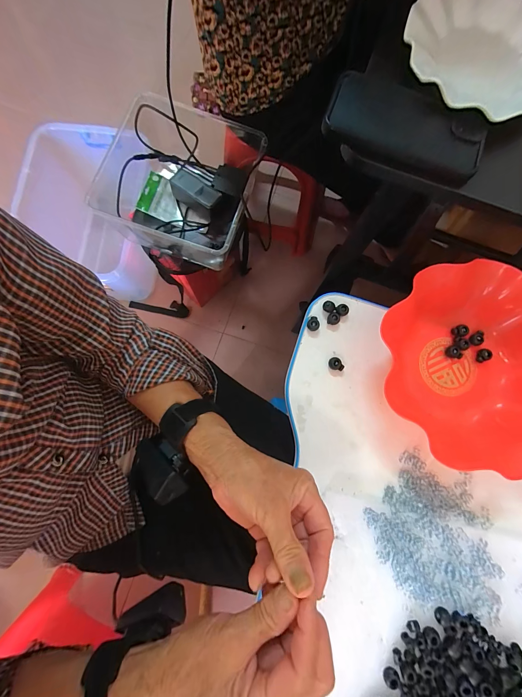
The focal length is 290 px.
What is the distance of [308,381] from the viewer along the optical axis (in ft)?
1.174

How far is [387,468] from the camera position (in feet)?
1.122

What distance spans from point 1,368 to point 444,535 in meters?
0.441

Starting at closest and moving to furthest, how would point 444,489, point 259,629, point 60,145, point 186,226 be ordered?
point 259,629, point 444,489, point 186,226, point 60,145

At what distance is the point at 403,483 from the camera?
33.6 centimetres

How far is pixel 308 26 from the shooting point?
471 millimetres

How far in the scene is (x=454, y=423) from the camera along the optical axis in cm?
34.2

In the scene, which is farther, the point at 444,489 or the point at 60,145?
the point at 60,145

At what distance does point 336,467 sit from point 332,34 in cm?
71.1

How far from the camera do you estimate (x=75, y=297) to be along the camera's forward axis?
0.262 metres

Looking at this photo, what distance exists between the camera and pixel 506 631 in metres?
0.307

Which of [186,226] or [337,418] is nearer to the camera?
[337,418]

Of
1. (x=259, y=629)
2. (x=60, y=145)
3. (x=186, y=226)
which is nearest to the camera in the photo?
(x=259, y=629)

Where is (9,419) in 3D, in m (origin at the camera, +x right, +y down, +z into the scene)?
(-0.162, 0.046, 0.185)

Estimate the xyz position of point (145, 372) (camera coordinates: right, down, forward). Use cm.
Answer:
(-12.7, 2.7, 31.4)

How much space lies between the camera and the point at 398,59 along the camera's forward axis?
0.305 m

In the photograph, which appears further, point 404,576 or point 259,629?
point 404,576

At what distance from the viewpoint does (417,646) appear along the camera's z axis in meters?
0.298

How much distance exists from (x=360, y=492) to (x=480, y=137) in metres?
0.401

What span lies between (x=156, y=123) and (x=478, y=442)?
2.679 ft

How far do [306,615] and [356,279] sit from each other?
1.609 ft

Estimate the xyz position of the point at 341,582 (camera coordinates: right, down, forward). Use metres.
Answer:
(0.087, 0.253, 0.310)

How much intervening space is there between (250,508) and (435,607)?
0.252 m
